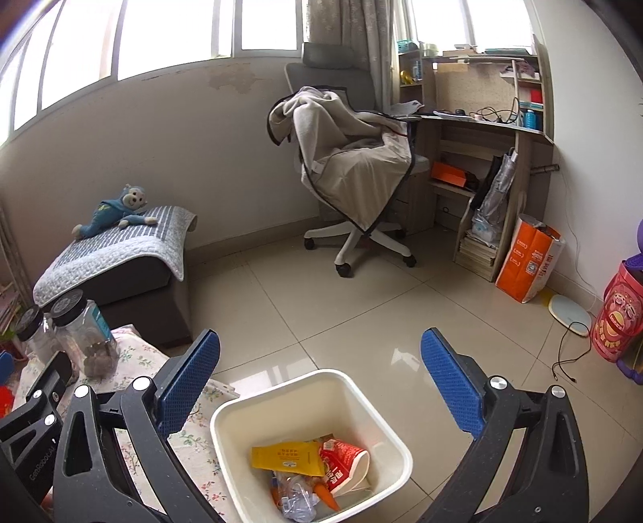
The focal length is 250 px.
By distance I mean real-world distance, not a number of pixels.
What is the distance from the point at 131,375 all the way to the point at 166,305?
329mm

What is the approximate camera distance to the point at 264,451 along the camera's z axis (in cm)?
33.9

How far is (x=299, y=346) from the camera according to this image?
0.741 meters

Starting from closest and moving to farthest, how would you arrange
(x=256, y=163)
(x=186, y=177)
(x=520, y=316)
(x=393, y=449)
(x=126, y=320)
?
1. (x=393, y=449)
2. (x=126, y=320)
3. (x=520, y=316)
4. (x=186, y=177)
5. (x=256, y=163)

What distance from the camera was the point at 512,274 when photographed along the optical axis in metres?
0.824

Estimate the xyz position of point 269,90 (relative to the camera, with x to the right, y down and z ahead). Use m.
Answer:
(-0.269, -0.881, 1.024)

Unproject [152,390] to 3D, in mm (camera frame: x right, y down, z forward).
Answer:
(-58, 43, 61)

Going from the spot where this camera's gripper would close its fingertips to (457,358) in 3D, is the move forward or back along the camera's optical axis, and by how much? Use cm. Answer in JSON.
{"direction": "back", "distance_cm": 4.9}

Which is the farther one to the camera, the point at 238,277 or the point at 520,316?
the point at 238,277

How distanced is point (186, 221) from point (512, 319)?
1398 millimetres

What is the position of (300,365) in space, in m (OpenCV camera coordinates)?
(-0.062, 0.297, 0.674)

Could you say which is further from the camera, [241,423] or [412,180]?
[412,180]

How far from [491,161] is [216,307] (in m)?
1.482

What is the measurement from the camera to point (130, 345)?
1.259ft

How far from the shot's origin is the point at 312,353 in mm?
714

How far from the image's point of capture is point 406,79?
1246 mm

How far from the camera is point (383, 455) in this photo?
0.908 ft

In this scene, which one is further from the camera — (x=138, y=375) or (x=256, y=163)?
(x=256, y=163)

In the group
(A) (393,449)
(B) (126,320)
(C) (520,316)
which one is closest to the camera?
(A) (393,449)

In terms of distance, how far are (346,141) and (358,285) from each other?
0.592 m

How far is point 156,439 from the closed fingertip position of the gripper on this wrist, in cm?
9.9

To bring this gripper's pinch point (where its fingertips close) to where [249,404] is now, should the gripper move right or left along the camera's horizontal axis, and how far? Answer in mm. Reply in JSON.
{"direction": "left", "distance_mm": 107}

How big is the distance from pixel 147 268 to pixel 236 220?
75.1 cm

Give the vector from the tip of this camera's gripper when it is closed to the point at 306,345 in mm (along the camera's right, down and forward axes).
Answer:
(-50, 219, 615)

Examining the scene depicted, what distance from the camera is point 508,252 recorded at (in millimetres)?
847

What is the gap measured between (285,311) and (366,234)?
39.8 centimetres

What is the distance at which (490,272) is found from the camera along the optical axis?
0.953 meters
